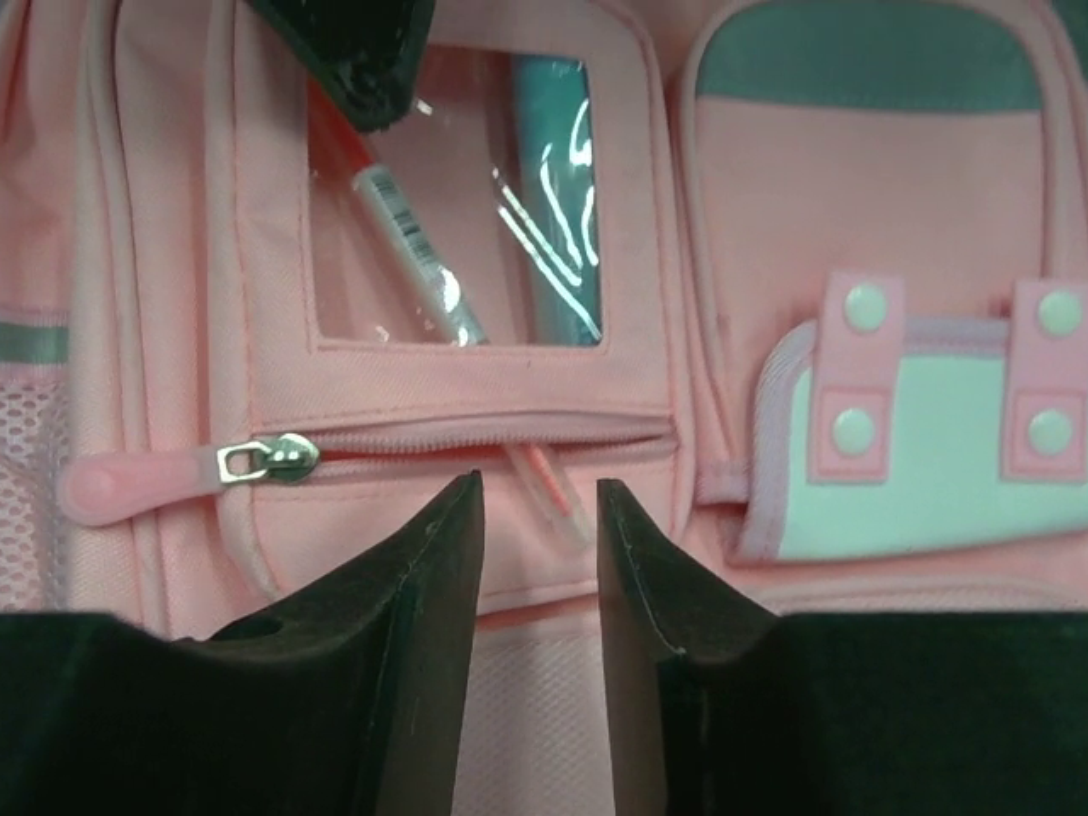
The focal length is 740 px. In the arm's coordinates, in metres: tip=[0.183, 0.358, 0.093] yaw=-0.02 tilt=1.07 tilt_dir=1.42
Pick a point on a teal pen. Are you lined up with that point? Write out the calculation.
Teal pen: pixel (563, 187)
Where the gripper would land, going straight down: (520, 502)
Offset right in the image ≈ 0.010 m
Offset up in the image ≈ 0.079 m
Image right, in the arm's axes = (cos(yaw), sin(yaw)) = (cos(-0.02), sin(-0.02)) = (1.000, -0.020)
Image up, in the arm's axes = (-sin(yaw), cos(yaw)) = (0.020, 1.000)
Move = offset right × image right + offset up × image up = 0.010 × (1.000, -0.020) + 0.079 × (0.020, 1.000) = (0.012, 0.079) m
Target = tip + move = (0.183, 0.358) + (0.012, 0.079) = (0.195, 0.437) m
Length of the move = √(0.012² + 0.079²) = 0.080 m
Lined up (within 0.02 m)? 0.080 ≥ 0.02, so no
